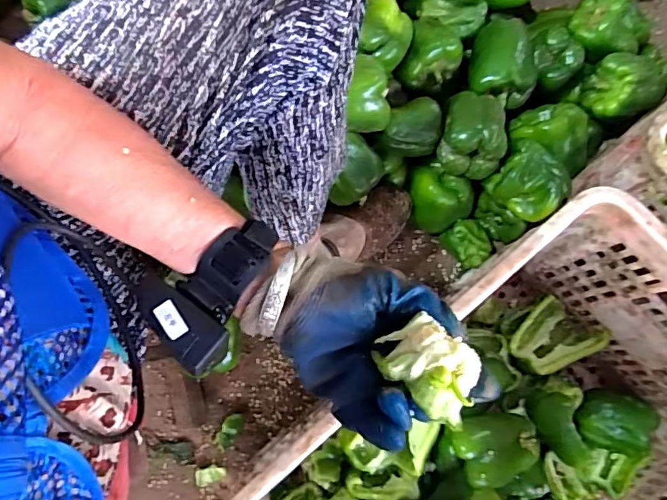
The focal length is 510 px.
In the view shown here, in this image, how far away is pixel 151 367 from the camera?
708 millimetres

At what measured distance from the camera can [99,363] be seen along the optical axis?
12.19 inches

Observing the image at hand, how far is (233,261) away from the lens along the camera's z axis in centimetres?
32.2

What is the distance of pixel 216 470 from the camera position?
0.677 metres

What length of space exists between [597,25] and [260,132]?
0.549 metres

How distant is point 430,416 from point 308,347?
0.086 meters

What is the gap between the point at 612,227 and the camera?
1.708 ft

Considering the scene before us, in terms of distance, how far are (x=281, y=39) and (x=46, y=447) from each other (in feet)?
0.946

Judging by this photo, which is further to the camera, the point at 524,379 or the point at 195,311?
the point at 524,379

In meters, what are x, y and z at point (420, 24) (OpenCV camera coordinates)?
(0.114, -0.297, 0.676)

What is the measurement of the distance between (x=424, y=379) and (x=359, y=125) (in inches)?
15.08

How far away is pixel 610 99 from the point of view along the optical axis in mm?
697

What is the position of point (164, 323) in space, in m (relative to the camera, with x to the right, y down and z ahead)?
(-0.107, 0.046, 0.319)

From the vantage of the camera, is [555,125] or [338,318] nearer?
[338,318]

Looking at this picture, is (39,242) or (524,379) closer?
(39,242)

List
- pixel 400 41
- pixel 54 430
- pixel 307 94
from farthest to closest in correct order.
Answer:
pixel 400 41 > pixel 307 94 > pixel 54 430

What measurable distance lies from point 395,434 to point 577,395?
0.454m

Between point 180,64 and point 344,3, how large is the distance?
12.8 cm

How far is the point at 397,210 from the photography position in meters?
0.672

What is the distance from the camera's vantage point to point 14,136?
284 mm

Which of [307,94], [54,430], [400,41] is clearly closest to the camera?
[54,430]

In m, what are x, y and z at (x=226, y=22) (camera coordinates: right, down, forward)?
(-0.073, -0.154, 0.344)

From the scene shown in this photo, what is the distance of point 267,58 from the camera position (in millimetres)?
352
